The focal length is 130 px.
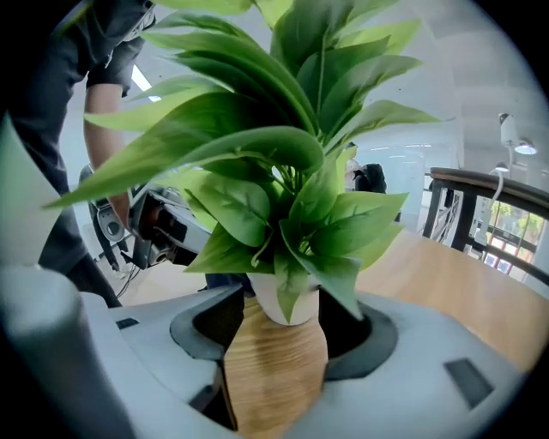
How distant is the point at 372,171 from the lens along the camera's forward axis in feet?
4.403

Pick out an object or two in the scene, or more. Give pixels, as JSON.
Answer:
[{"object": "white pot", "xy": [304, 306]}]
